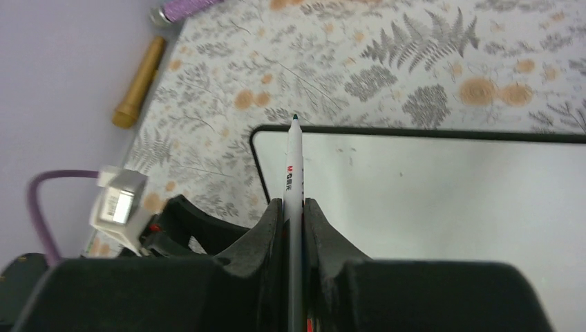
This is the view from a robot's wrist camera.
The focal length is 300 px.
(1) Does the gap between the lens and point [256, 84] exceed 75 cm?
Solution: no
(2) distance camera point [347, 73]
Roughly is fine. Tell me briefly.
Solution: The depth is 46 cm.
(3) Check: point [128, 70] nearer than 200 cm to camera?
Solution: yes
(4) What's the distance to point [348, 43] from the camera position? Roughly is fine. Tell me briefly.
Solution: It's about 47 cm away.
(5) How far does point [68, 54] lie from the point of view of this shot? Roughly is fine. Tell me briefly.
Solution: I'd say 57 cm.
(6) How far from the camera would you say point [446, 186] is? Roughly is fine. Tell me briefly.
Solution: Its depth is about 24 cm.
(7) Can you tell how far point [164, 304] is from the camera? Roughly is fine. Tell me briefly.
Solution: I'd say 4 cm.
